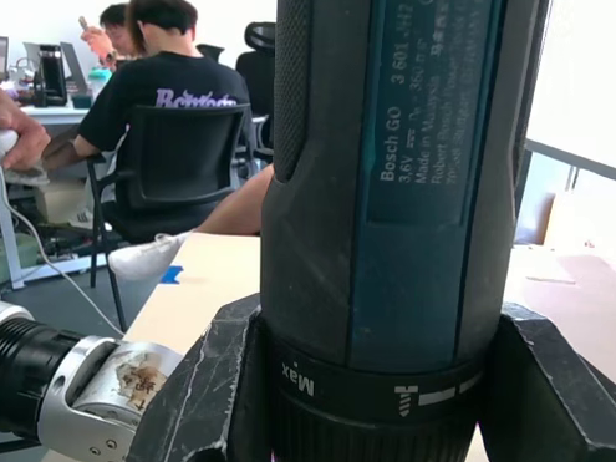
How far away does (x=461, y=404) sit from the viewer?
72 mm

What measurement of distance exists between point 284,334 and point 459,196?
32mm

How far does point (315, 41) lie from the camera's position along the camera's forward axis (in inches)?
2.36

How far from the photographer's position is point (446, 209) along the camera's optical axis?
0.198ft

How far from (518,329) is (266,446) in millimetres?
44

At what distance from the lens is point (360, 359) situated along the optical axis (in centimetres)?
6.6

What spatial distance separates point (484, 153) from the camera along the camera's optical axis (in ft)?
0.20

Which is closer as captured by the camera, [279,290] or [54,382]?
[279,290]

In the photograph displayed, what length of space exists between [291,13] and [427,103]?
0.067 ft

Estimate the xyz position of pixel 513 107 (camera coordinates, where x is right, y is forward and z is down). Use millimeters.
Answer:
(26, 60, -15)

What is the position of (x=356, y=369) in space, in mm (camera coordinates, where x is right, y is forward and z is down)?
(7, 66, 19)

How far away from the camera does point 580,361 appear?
2.51 inches

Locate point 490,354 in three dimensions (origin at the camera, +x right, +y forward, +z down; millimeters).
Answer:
(29, 76, 20)

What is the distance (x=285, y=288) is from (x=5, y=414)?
240 mm

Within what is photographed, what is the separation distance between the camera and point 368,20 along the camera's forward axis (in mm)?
57

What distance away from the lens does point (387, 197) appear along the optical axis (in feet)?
0.20

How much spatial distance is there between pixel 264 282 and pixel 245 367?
1.4 centimetres

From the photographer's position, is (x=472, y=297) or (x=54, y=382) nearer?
(x=472, y=297)

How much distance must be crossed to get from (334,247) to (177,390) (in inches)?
1.09

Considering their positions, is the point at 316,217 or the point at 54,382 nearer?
the point at 316,217

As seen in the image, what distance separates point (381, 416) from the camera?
0.07 m
